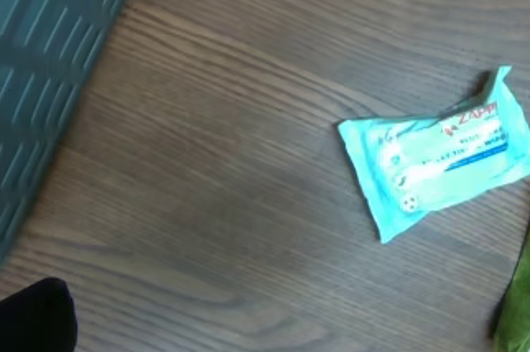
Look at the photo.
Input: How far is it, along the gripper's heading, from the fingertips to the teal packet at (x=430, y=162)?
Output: 23.3 cm.
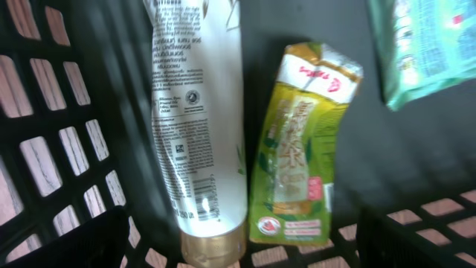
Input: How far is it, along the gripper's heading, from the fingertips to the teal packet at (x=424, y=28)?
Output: 11.1 cm.
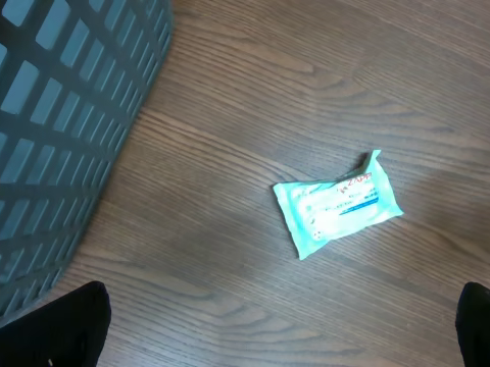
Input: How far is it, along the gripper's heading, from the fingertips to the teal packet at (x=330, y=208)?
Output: 23.2 cm.
